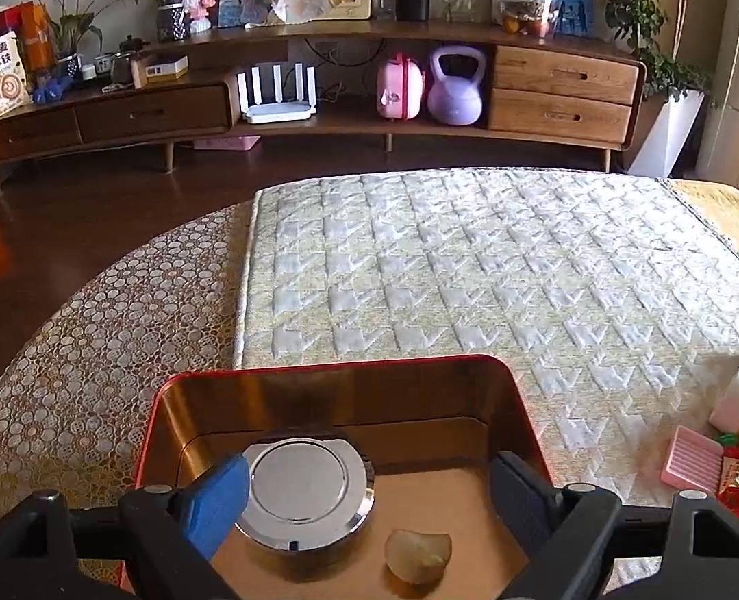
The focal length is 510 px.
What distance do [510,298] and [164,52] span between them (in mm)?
1564

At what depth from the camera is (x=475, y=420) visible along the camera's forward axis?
28.7 cm

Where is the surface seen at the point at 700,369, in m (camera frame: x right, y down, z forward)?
(0.254, 0.049, 0.331)

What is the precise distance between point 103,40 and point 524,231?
1920 mm

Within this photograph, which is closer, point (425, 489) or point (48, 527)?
point (48, 527)

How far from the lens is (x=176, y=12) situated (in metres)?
1.434

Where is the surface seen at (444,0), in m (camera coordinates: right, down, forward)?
(0.267, -1.085, 1.612)

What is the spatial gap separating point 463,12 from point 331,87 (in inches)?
22.09

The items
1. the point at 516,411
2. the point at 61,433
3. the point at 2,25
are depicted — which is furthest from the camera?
the point at 2,25

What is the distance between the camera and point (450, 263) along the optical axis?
1.414 ft

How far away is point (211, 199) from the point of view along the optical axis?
153.8cm

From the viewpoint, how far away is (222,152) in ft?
5.933

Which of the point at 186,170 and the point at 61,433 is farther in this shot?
the point at 186,170

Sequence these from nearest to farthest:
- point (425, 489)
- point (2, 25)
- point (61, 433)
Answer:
point (425, 489) < point (61, 433) < point (2, 25)

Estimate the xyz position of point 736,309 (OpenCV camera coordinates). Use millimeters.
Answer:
(341, 2, 389)

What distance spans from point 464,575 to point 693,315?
30.8 cm

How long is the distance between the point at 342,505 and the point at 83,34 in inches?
84.06

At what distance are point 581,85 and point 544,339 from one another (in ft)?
4.665

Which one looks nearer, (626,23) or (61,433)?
(61,433)

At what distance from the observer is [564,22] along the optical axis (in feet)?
5.189

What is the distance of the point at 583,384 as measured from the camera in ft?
1.059

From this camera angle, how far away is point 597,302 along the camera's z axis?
15.40 inches

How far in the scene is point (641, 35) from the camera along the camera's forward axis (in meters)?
1.442
